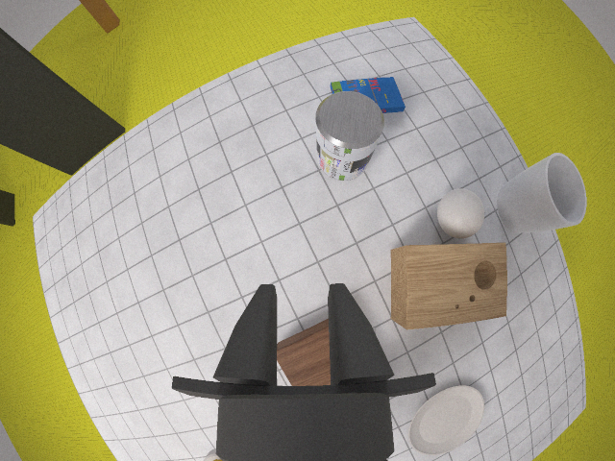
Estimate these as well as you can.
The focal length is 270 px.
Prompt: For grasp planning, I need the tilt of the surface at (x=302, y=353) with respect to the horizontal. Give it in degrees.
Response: 0

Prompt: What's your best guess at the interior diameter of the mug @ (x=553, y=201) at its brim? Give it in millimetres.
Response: 90

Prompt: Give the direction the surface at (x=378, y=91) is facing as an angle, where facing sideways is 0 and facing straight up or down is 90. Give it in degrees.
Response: 90

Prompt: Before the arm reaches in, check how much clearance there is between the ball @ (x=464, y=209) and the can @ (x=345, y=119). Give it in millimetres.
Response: 109

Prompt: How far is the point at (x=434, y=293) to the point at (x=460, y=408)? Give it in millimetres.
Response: 232

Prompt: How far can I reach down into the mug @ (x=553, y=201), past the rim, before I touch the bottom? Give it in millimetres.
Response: 115

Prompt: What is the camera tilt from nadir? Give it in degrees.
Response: 9

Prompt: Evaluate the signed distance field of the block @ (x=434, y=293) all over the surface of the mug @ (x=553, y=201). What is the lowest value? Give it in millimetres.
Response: 60

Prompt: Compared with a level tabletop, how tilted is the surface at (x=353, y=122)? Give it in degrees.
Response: 0

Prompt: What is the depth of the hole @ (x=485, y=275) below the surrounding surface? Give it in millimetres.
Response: 19

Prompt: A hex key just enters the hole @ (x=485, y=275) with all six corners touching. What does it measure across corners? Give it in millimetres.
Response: 35

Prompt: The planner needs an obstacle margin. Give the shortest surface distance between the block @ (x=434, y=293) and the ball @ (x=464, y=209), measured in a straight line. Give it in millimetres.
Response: 10

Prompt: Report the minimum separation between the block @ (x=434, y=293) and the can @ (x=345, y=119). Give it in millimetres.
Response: 108

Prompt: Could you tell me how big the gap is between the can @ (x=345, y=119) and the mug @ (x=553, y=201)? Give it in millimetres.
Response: 214

